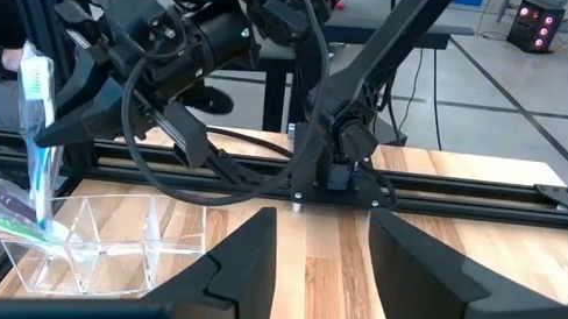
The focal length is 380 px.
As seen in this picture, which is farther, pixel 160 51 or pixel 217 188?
pixel 217 188

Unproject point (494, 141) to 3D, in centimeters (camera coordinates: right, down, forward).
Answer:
(143.8, -12.4, 256.3)

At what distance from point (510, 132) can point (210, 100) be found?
286.2 centimetres

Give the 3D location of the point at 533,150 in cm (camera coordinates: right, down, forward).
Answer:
(167.8, -5.9, 251.0)

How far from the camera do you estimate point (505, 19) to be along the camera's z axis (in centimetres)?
504.6

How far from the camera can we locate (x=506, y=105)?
120.90 inches

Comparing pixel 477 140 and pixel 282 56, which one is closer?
pixel 282 56

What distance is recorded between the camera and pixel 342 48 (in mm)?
847

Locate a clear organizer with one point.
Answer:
(90, 243)

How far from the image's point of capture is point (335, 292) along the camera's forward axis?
42.1 cm

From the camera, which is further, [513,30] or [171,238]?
[513,30]

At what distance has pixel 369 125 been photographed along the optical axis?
0.476 meters

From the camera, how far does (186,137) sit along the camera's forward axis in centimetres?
28.4

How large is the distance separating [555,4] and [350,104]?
4921 mm

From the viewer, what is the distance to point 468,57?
3.960 meters

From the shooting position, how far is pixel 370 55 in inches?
17.65

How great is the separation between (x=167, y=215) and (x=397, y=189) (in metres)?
0.338

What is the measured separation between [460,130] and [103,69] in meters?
2.703
